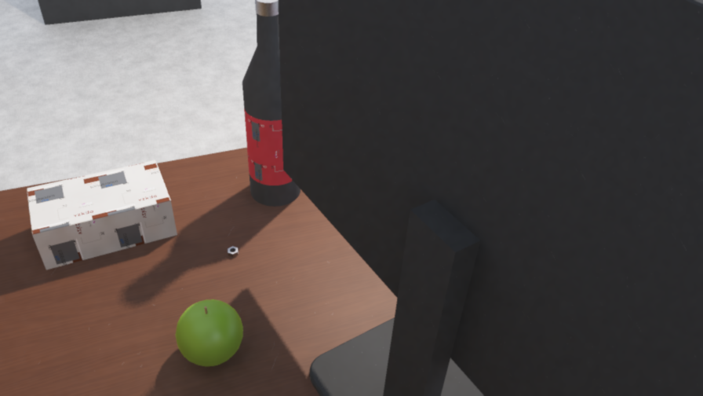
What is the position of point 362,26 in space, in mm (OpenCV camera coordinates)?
(9, -142, 503)

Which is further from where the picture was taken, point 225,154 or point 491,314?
point 225,154

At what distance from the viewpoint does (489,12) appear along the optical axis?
0.378 meters

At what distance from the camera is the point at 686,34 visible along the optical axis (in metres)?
0.279

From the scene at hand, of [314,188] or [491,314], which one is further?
[314,188]

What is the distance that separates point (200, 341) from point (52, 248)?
265 mm

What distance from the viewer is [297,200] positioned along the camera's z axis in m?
0.912

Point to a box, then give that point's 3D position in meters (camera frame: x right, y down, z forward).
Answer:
[100, 214], at (-0.321, 0.021, 0.776)

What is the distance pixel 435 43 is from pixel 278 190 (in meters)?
0.489

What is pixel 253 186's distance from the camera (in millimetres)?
895

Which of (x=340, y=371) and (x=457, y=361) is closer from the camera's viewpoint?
(x=457, y=361)

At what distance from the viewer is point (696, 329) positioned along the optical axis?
1.068 ft

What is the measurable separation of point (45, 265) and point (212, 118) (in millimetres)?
1551

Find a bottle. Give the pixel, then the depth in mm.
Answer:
(266, 114), 797 mm

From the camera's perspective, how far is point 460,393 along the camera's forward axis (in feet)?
2.182

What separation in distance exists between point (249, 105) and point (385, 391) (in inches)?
15.70

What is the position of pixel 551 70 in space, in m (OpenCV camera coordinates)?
(0.116, -0.074, 0.351)

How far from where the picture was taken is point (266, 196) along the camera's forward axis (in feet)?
2.914

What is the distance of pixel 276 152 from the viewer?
2.748 ft
